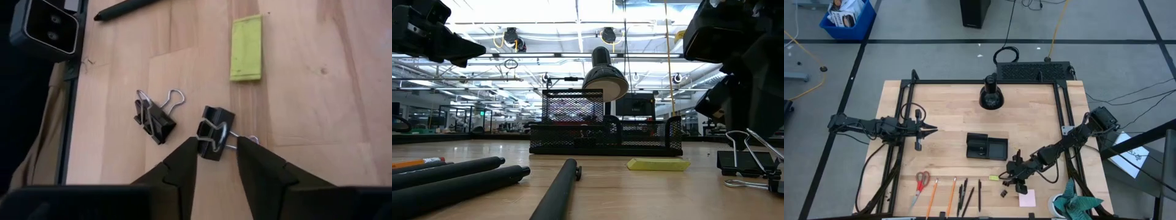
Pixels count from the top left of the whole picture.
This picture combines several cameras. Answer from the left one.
Input: Suppose you drive the end effector forward by 2.9 cm. Would you still come up short of the black binder clip seen at <214, 132>? True or false?
Output: False.
